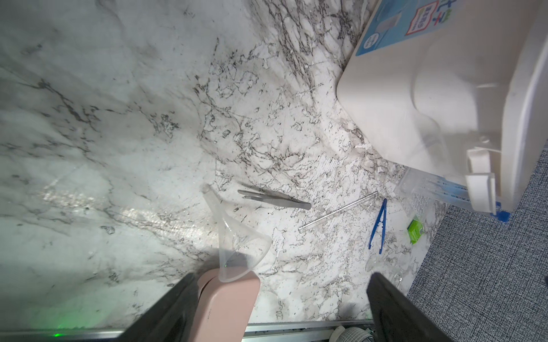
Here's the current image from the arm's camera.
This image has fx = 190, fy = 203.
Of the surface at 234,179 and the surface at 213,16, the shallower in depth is the surface at 213,16.
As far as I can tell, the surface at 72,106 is 13.0 centimeters from the camera.
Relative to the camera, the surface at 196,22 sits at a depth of 15.5 centimeters.
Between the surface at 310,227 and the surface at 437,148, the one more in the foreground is the surface at 437,148.
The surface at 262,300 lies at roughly 27.8 centimeters from the camera.
